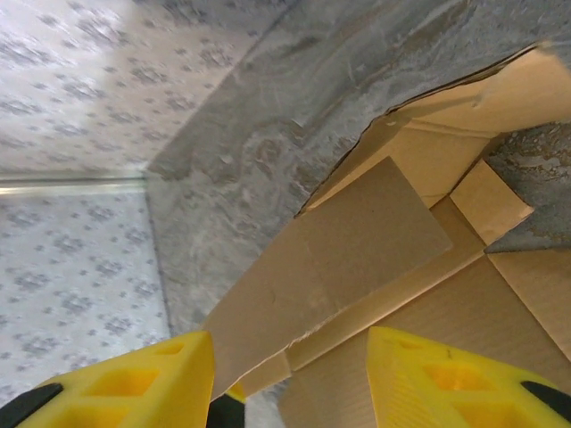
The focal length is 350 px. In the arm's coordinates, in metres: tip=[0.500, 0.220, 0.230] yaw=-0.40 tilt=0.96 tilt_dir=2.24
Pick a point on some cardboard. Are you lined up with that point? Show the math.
Cardboard: at (308, 276)
Where the gripper would land, going straight down: (538, 256)
Offset right in the picture ≈ -0.053 m
Offset up in the picture ≈ 0.002 m
Picture right, in the arm's axes = (cos(yaw), sin(yaw)) = (cos(-0.40), sin(-0.40)) = (0.921, -0.389)
Picture up, in the arm's axes = (-sin(yaw), cos(yaw)) = (0.389, 0.921)
Move = offset right × picture right + offset up × picture up = -0.053 × (0.921, -0.389) + 0.002 × (0.389, 0.921) = (-0.048, 0.022) m
Goal = tip + move = (0.500, 0.220) + (-0.048, 0.022) = (0.452, 0.242) m
Length of the move = √((-0.048)² + 0.022²) = 0.053 m
Lined up (within 0.02 m)? 0.053 ≥ 0.02, so no
